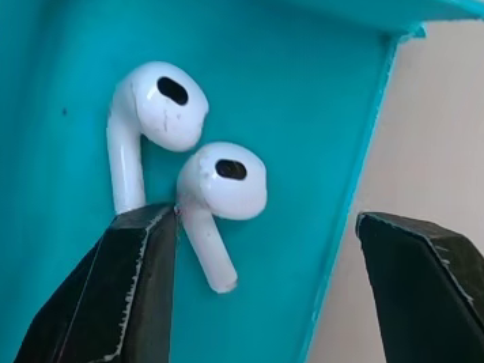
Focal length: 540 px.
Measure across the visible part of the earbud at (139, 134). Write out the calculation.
Real span ≈ 2.9 cm
Endpoints: (110, 170), (189, 77)
Span in the image = √((189 − 110)² + (170 − 77)²) = 122 px
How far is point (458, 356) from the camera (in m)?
0.068
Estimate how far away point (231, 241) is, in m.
0.137
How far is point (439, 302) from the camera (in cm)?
7.3
